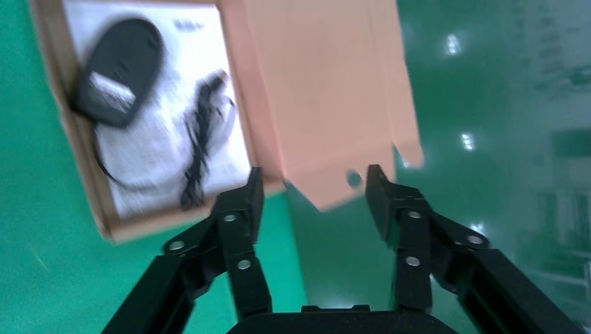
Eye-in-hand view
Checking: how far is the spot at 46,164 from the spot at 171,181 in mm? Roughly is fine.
About 108 mm
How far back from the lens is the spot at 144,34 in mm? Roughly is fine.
About 289 mm
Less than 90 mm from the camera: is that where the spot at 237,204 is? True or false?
False
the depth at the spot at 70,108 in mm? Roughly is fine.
About 274 mm
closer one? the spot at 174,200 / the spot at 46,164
The spot at 46,164
